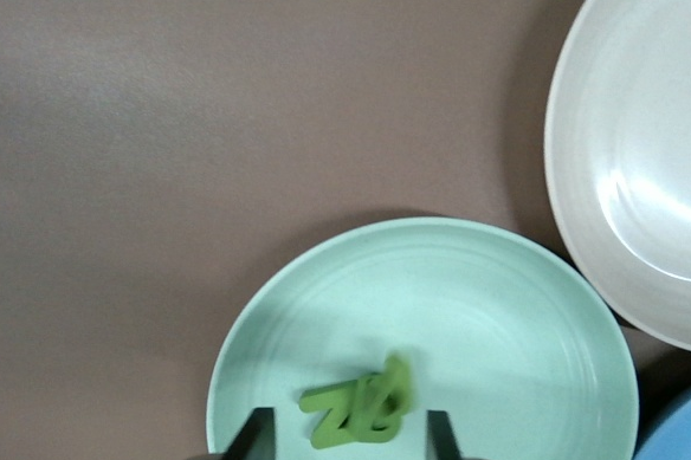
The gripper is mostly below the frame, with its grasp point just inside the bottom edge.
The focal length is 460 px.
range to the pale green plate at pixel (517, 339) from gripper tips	10.1 centimetres
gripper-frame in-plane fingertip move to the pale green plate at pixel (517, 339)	right 7.8 centimetres / up 2.4 centimetres
